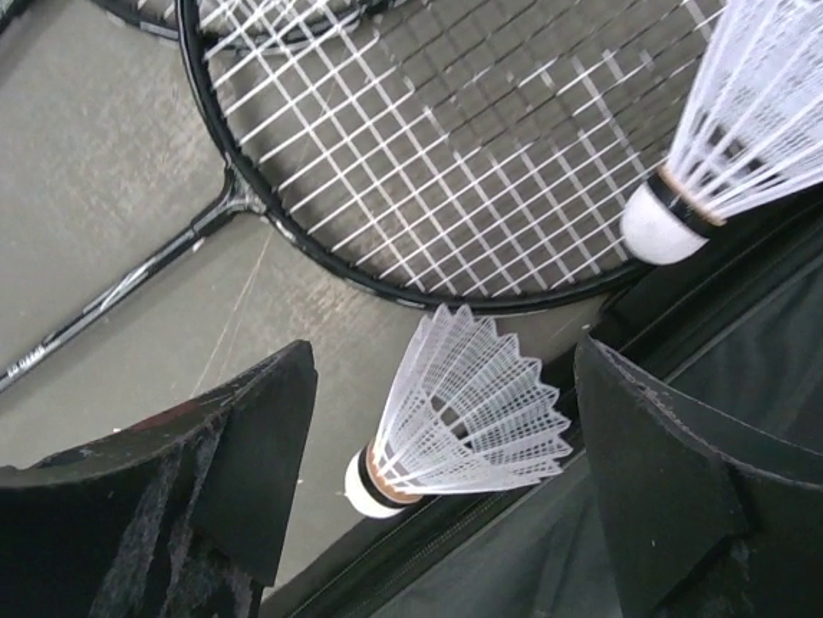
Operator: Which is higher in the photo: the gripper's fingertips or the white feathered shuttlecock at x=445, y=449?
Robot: the gripper's fingertips
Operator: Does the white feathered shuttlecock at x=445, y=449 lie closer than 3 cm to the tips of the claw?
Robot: no
